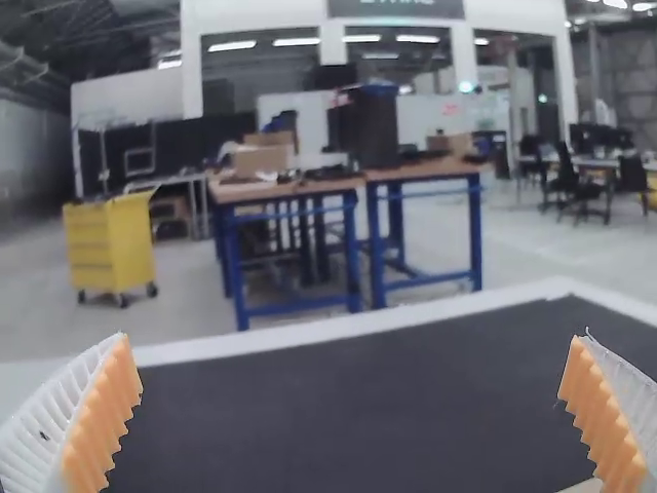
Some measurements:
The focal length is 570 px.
> what's the real distance the spot at pixel (175, 188) to the spot at pixel (147, 463)
Use m. Reply in plain English.
About 7.89 m.
> Please report the distance between the lens and the spot at pixel (341, 286). Use m. Reply in plain English.
4.41 m.
> camera to the spot at pixel (175, 188) distance pls
Use m. Reply in plain English.
The camera is 8.02 m from the spot at pixel (175, 188).
> How distant is the spot at pixel (313, 65) from the spot at pixel (208, 326)? Use m. Reply in plain English.
Best guess: 5.30 m.
> Identify whichever of the spot at pixel (620, 429) and the spot at pixel (147, 463) lies farther from the camera. Reply in plain English.
The spot at pixel (147, 463) is deeper.
> How far back from the lens is the spot at pixel (208, 326)? Use m. Reply in plain English.
Somewhere near 3.94 m.
